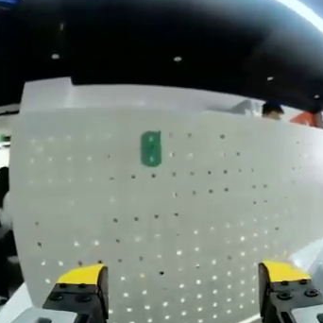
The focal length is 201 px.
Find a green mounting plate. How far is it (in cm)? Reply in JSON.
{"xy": [150, 148], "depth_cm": 24.8}
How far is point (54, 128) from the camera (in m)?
0.208
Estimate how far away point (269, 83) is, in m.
2.907
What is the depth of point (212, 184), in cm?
27.3
